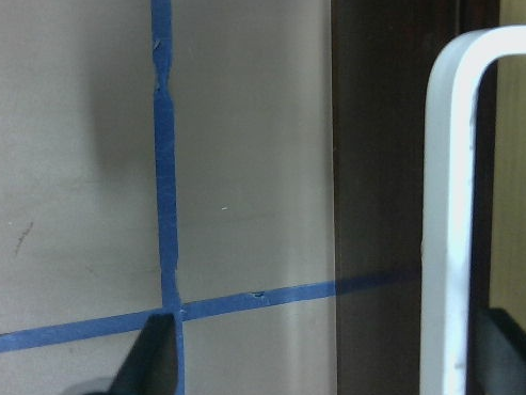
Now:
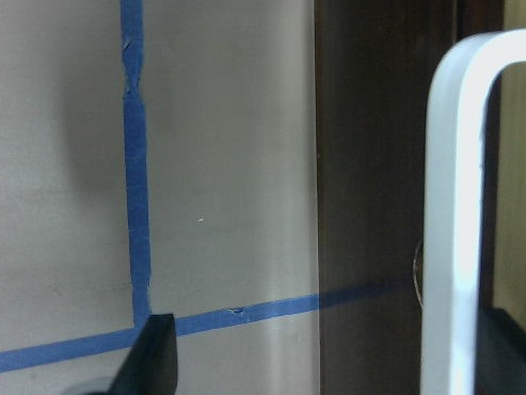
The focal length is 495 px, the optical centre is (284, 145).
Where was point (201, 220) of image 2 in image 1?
[224, 209]
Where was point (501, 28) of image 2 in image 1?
[496, 26]
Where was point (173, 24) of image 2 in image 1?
[199, 25]
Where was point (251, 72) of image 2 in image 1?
[271, 70]
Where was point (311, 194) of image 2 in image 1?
[327, 186]
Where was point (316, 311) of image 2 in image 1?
[332, 296]
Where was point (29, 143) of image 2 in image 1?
[68, 136]
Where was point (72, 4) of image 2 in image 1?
[107, 9]
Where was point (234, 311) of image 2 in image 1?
[255, 294]
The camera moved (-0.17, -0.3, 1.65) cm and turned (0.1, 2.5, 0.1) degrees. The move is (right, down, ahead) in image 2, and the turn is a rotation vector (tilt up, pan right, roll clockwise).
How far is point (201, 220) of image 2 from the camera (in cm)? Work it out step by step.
In image 1: (224, 209)
Lens distortion: small
With the camera's turn undone = (224, 209) rotated by (-0.1, -2.5, -0.1) degrees = (202, 210)
Parallax in y = 210 - 220 = -10 px
Pixels from centre = 210 - 145 = 65 px
Depth = (focal length * move down - pixels from centre * move ahead) / parallax = (495 * (-0.3) - 65 * 1.65) / (-10) = (-148.5 - 107.25) / (-10) = -255.75 / (-10) = 25.6 cm
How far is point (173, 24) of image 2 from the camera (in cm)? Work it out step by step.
In image 1: (199, 25)
Lens distortion: small
With the camera's turn undone = (199, 25) rotated by (-0.1, -2.5, -0.1) degrees = (176, 25)
Parallax in x = 176 - 173 = 3 px, too small to triangulate
Depth: about 24.1 cm
